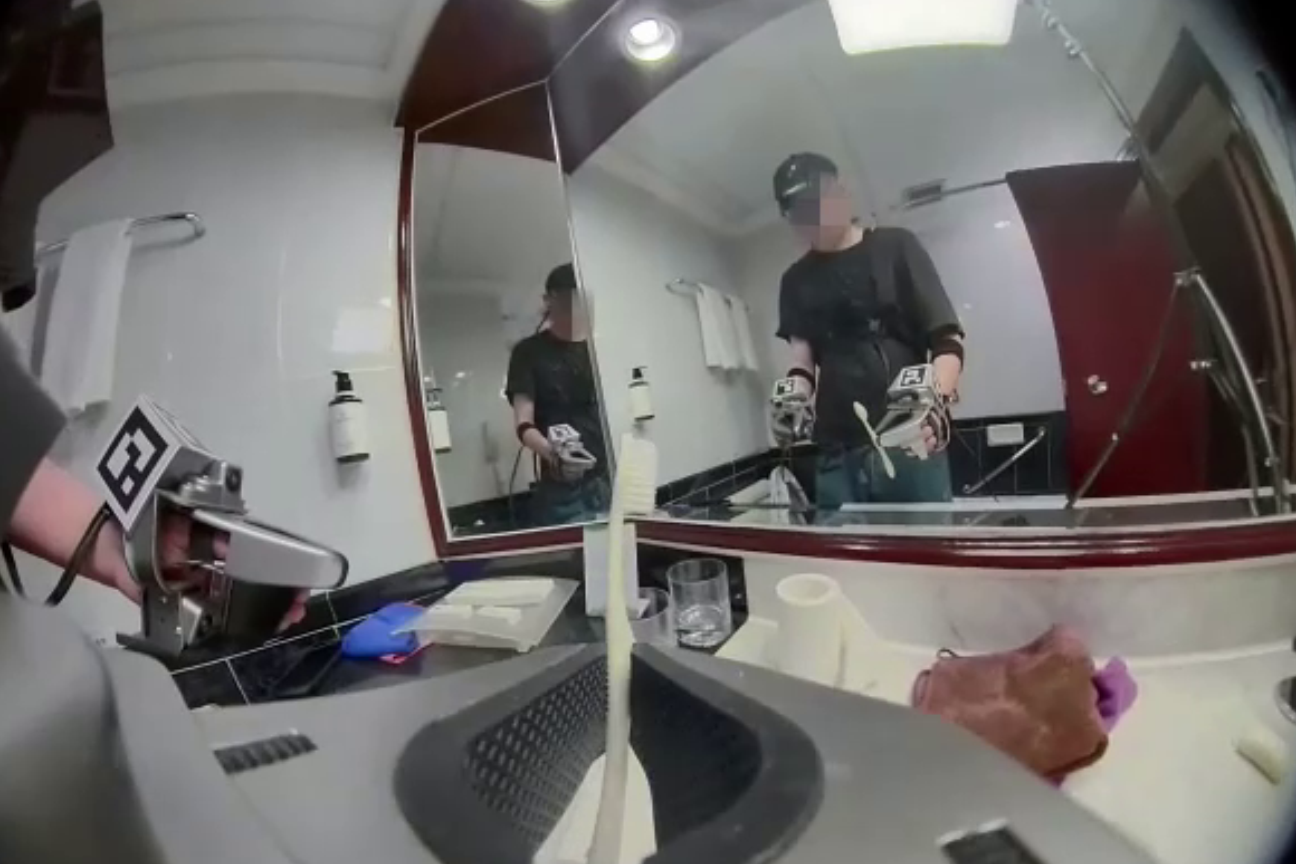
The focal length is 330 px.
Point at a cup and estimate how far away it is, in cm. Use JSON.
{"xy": [696, 581], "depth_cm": 43.3}
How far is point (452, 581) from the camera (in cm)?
63.2
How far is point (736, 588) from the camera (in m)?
0.437
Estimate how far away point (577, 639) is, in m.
0.455
